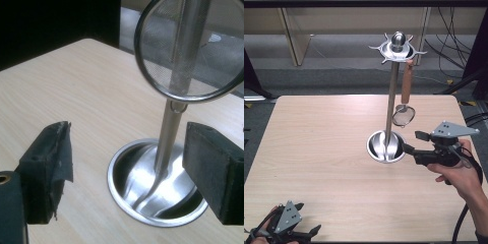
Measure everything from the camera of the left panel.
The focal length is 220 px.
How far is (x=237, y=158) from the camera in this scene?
0.236ft

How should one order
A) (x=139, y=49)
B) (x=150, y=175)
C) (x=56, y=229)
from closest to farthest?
(x=139, y=49)
(x=56, y=229)
(x=150, y=175)

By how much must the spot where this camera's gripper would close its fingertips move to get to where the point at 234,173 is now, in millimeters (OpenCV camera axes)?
(34, 8, -41)

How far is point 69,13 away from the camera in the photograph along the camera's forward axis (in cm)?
92.7

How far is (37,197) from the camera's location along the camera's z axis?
2.71 inches

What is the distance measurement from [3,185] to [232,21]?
0.182 meters

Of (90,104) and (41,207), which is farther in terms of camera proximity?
(90,104)

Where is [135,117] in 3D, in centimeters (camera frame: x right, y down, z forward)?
(2.5, -0.9, 41.5)

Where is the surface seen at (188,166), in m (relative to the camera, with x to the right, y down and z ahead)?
(0.031, 0.021, 0.105)

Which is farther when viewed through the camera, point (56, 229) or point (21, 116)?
point (21, 116)

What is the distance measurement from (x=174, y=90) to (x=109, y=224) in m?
0.182

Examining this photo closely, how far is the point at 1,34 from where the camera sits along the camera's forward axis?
697 millimetres

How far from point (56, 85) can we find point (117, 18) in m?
1.074

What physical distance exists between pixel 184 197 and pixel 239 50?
0.198 m

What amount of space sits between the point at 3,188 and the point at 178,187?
28.0 cm

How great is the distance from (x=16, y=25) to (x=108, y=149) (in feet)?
2.066

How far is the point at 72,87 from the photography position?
47.9 centimetres

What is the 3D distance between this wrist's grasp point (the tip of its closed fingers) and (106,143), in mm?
257

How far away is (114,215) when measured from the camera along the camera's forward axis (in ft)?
0.918

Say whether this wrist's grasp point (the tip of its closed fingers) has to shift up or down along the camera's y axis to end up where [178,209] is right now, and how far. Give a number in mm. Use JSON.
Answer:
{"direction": "down", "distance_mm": 102}

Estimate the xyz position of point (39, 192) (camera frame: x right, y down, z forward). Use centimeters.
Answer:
(-2.6, 2.3, 6.8)

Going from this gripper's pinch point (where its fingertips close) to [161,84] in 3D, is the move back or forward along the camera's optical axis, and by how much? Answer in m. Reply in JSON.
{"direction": "forward", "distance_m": 0.083}

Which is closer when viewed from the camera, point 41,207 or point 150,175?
point 41,207

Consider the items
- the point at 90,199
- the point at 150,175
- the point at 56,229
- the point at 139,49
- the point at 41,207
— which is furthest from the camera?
the point at 150,175

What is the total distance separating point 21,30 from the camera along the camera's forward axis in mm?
754

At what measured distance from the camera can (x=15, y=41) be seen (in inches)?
29.44

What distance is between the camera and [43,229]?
264 mm
